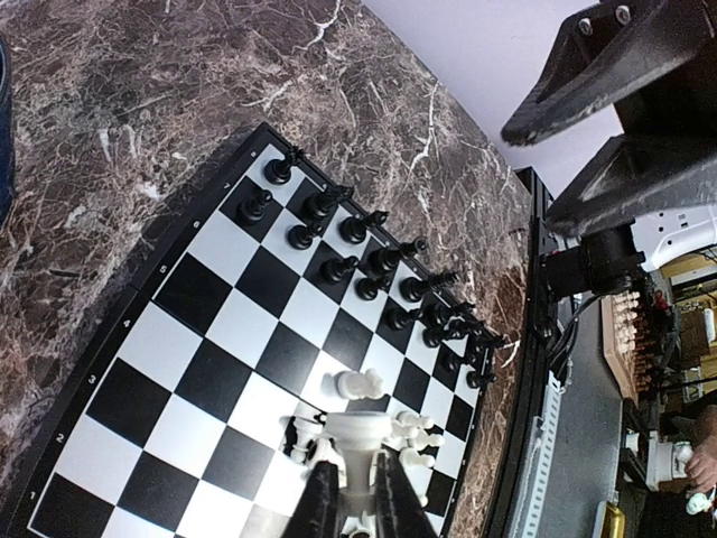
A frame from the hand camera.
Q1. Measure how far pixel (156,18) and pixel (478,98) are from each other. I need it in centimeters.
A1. 47.1cm

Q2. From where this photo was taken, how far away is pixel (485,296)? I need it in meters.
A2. 0.384m

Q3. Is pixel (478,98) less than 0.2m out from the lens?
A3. no

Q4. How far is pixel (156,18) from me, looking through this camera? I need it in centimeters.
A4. 22.2cm

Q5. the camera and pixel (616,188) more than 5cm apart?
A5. yes

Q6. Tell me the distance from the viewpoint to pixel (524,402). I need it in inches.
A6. 15.2in

